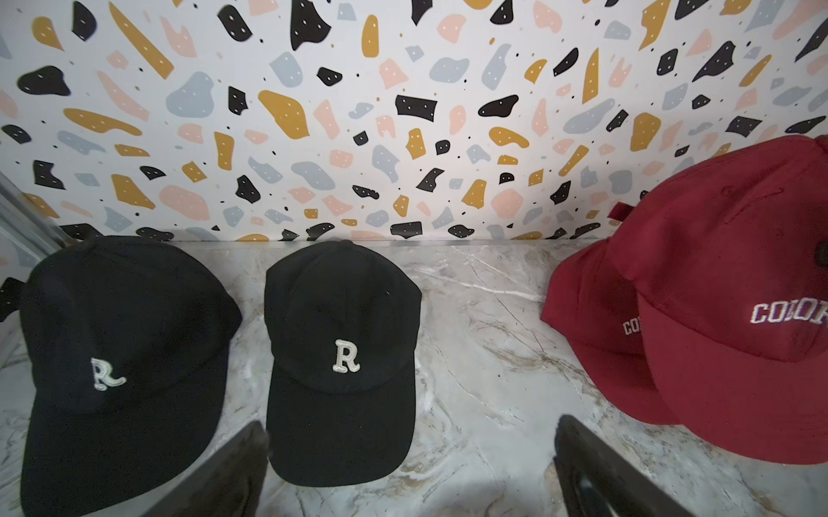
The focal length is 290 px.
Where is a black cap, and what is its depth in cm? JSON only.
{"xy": [341, 341], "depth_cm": 29.9}
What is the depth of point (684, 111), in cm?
39.7
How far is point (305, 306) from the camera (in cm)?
30.6
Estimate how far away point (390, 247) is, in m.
0.477
